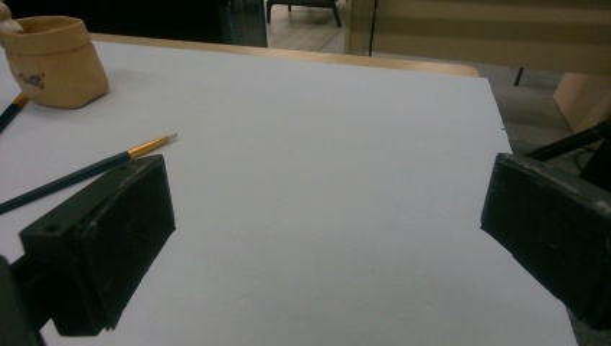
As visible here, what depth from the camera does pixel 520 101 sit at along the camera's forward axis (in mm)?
1801

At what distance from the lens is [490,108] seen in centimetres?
31.5

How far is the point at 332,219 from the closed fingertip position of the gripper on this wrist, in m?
0.095

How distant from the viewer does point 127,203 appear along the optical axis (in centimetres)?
6.9

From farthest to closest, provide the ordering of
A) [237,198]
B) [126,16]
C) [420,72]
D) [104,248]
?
1. [126,16]
2. [420,72]
3. [237,198]
4. [104,248]

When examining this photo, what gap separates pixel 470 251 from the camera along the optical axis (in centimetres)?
17.9

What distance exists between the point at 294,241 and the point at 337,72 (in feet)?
0.905

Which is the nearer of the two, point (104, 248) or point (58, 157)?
point (104, 248)

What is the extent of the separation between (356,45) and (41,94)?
4.716 feet

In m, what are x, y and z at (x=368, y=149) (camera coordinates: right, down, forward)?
(0.053, -0.020, 0.265)

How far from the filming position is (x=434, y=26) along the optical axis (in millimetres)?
1387

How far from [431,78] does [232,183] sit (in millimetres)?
281

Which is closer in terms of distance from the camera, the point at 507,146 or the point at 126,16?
the point at 507,146

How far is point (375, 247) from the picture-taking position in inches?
7.29

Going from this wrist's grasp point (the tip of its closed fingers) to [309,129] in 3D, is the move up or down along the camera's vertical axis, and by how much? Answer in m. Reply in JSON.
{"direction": "up", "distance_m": 0.047}

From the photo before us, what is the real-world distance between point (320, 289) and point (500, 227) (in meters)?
0.103

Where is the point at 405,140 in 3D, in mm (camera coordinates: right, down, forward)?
(88, -28, 273)

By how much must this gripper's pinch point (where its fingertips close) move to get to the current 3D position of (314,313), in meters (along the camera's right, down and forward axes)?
(-0.004, 0.063, 0.042)

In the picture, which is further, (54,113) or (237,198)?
(54,113)

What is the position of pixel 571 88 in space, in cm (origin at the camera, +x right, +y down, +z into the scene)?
(138.9, -43.9, 162.2)

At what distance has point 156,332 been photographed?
0.490 feet

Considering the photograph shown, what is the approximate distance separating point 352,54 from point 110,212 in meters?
1.669

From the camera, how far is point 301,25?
3271 millimetres

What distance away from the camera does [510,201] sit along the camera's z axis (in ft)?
0.264

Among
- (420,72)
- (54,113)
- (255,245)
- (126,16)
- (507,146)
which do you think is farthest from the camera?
(126,16)

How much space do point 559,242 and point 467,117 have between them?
0.862ft

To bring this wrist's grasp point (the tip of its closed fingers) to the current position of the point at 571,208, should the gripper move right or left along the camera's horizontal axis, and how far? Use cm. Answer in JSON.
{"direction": "right", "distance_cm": 4.7}
